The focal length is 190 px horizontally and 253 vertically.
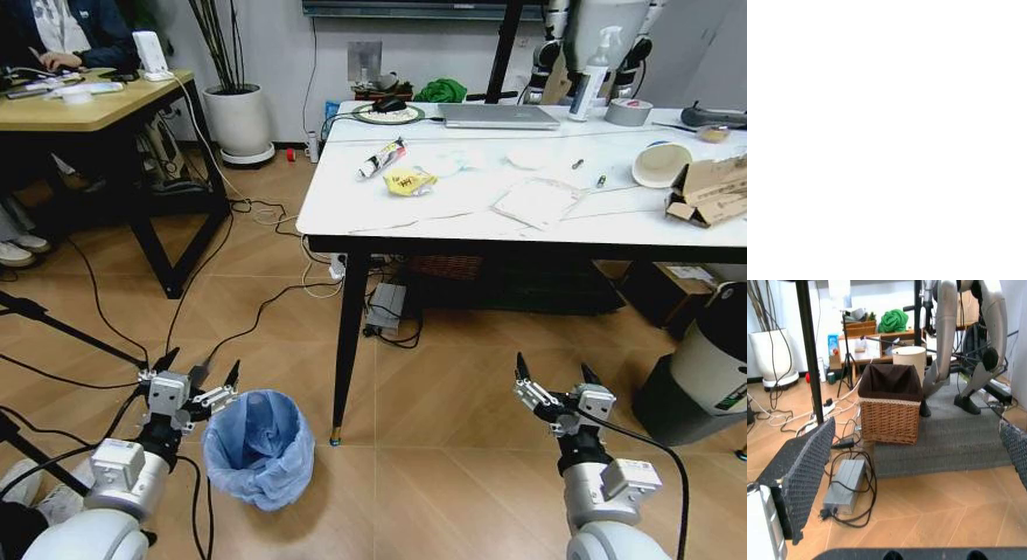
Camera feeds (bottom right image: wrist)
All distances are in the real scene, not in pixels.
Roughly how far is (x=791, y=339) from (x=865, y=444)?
1.777 m

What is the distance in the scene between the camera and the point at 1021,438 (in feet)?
0.325

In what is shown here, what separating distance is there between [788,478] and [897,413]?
2.865 ft

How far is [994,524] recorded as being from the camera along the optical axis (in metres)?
0.739

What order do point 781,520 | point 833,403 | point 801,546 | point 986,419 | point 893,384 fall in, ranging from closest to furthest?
point 781,520 < point 801,546 < point 986,419 < point 893,384 < point 833,403

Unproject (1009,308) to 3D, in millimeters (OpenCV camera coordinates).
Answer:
(1172, -798, 1717)

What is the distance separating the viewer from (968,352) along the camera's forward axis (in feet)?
6.791

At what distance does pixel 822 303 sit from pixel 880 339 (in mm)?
875

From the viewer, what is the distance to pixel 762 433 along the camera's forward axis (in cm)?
151.6

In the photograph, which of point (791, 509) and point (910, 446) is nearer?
point (791, 509)

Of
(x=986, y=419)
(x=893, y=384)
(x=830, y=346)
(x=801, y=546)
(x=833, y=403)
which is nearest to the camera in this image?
(x=801, y=546)

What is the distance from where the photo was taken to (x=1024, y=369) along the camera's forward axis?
4.607ft

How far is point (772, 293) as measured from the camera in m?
2.316

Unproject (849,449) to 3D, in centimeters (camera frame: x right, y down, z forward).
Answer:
(-23.8, 14.4, 123.3)

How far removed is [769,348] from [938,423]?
6.387 feet

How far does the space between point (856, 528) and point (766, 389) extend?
2066mm

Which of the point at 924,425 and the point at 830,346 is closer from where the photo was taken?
the point at 924,425

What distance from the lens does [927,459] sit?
96.6 centimetres

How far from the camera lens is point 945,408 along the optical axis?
127.9cm

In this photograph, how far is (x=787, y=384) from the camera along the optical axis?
231.7cm

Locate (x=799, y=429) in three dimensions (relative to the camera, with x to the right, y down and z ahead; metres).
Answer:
(-0.679, 0.055, 1.492)

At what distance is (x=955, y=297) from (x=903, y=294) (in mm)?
1638
